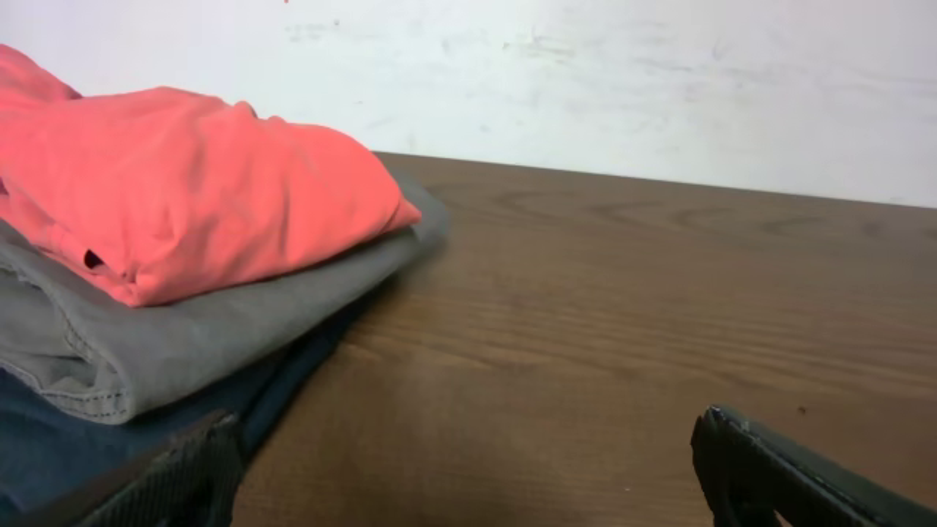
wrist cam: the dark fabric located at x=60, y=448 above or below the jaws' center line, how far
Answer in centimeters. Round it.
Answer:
down by 7 centimetres
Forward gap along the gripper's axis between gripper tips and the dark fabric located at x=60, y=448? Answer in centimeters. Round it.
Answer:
6 centimetres
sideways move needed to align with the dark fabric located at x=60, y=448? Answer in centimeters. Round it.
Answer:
left by 15 centimetres
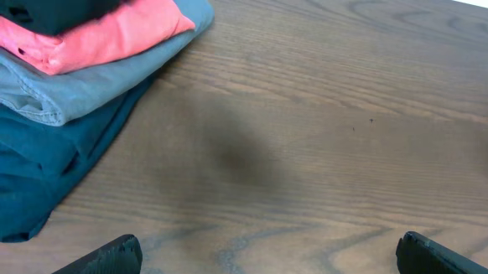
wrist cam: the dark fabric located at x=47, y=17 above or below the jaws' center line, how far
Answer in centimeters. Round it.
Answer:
up by 7 centimetres
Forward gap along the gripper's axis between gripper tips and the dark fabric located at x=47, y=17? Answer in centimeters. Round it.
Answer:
16 centimetres
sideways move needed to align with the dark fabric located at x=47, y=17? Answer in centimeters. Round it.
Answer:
left by 17 centimetres
